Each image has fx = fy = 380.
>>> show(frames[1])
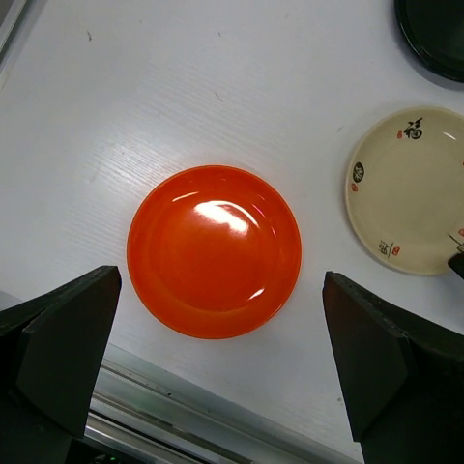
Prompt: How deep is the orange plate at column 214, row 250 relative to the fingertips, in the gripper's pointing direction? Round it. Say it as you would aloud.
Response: Twelve centimetres.

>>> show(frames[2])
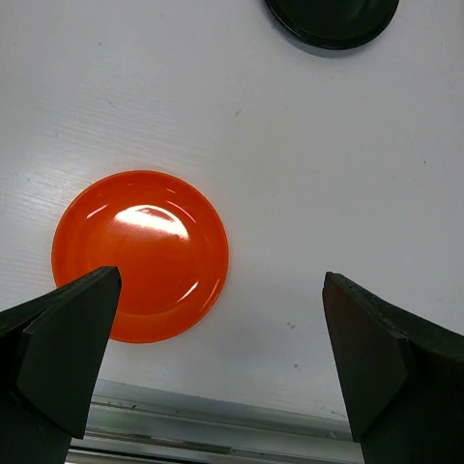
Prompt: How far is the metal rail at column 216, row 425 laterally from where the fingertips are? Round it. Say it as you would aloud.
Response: One centimetre to the left.

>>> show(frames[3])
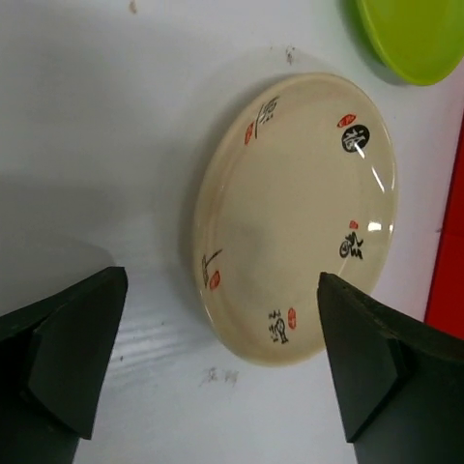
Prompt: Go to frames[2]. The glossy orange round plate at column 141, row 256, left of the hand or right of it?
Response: Left.

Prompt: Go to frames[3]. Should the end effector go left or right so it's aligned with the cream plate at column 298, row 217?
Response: Right.

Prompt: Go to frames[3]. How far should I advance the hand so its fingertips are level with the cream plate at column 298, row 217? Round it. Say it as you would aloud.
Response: Six centimetres.

